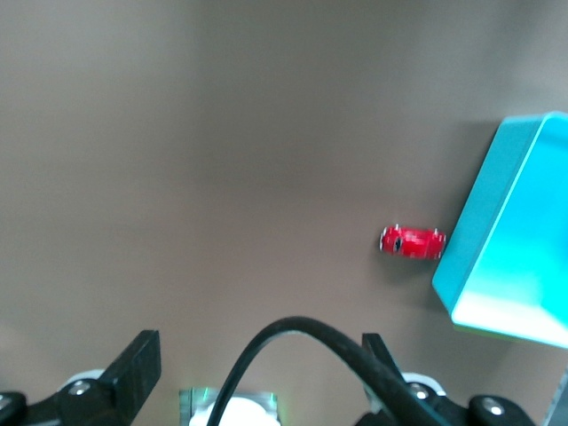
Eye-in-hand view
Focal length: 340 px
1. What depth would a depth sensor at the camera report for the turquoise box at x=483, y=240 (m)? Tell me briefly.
Estimated at 0.413 m.
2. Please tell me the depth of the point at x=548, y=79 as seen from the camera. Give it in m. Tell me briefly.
I'd say 0.429 m.
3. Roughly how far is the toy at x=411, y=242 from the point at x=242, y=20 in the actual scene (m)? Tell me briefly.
0.359 m
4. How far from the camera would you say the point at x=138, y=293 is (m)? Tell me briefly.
0.541 m, roughly.
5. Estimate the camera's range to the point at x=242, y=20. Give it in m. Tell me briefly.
0.404 m or so.
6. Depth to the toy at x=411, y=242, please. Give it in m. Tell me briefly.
I'd say 0.477 m.
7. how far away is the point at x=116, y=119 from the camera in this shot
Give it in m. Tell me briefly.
Maybe 0.450 m.
